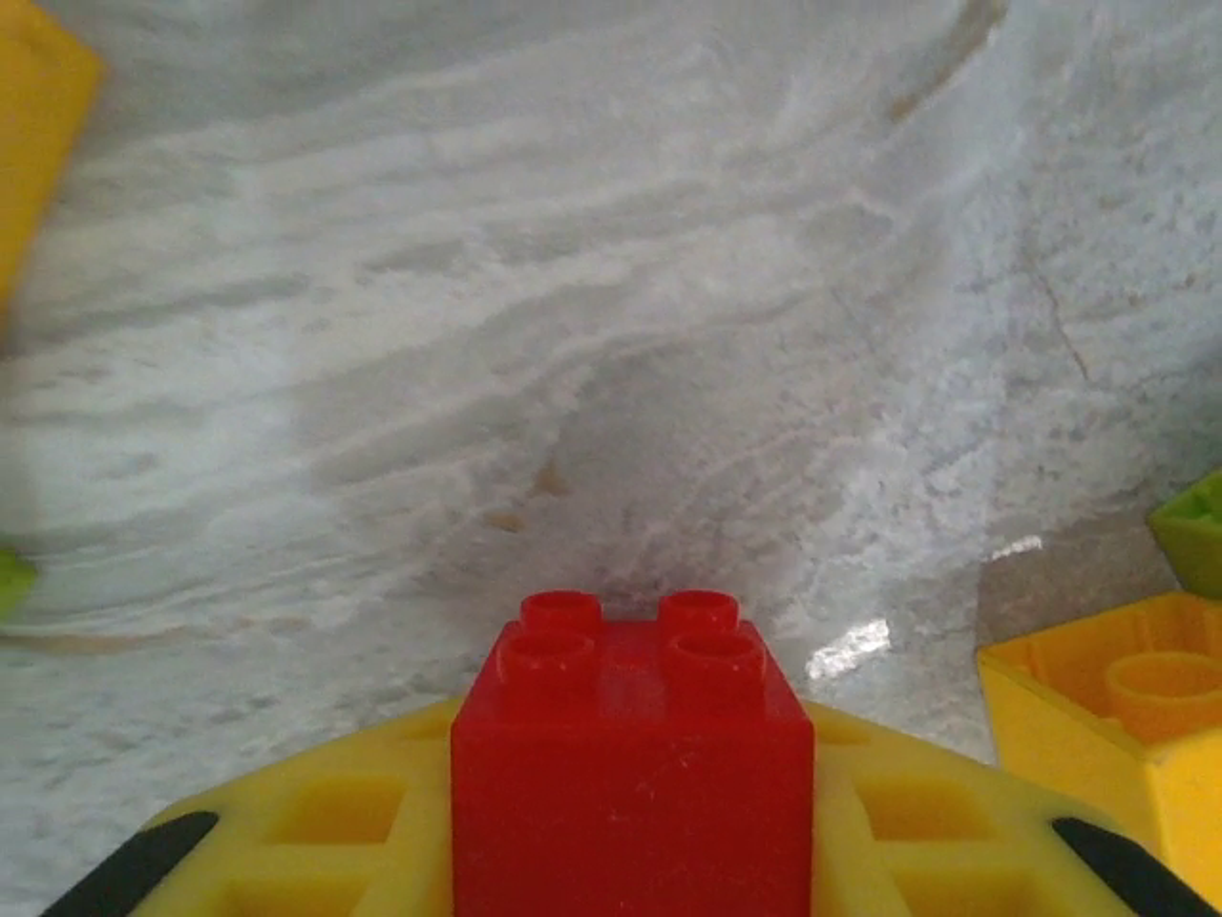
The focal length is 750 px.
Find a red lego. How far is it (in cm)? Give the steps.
Location: (634, 755)
Edges: (451, 753), (812, 753)
Size in pixels = 812 - 451 = 361 px
True size ≈ 3.1 cm
Depth = focal length · true size / size in pixels = 750 · 3.1 / 361 = 6.4 cm
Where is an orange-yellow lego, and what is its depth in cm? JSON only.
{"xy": [48, 71], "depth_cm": 8.2}
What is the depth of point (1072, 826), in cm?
6.0
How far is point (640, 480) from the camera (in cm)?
9.9
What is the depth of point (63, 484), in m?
0.094
